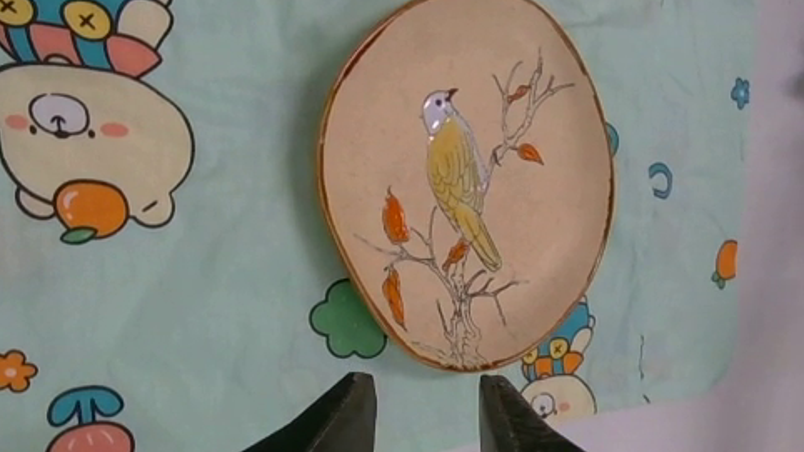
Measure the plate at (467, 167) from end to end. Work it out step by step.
Physical size ≈ 19.5 cm
Opposite edges: (396, 12), (543, 340)
Size in the image = √((543 − 396)² + (340 − 12)²) = 359 px
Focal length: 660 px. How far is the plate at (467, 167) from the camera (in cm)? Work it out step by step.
Distance from the camera = focal length × physical size / size in the image = 660 × 19.5 / 359 = 35.8 cm
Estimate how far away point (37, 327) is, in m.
0.248
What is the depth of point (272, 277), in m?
0.303
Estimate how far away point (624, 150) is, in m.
0.440
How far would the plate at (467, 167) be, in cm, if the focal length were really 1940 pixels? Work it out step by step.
Distance from the camera = focal length × physical size / size in the image = 1940 × 19.5 / 359 = 105.4 cm
